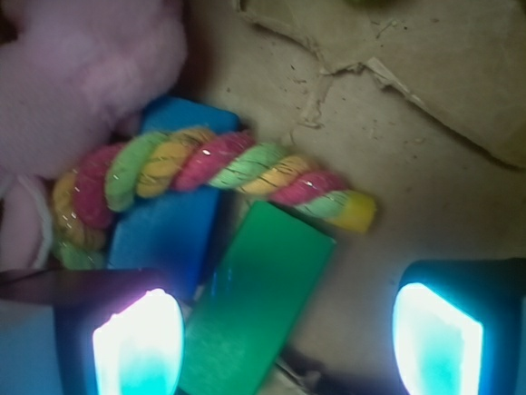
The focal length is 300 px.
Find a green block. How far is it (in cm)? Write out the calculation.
Pixel: (254, 307)
Endpoints: (208, 287), (289, 332)
Size in pixels = √((289 - 208)² + (332 - 287)²) = 93 px
Physical size ≈ 3.1 cm
Distance = focal length × physical size / size in pixels = 300 × 3.1 / 93 = 10.0 cm
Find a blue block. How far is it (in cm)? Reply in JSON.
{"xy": [172, 225], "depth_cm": 10.1}
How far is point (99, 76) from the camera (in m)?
0.083
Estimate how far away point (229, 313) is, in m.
0.097
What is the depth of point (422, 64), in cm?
11.5
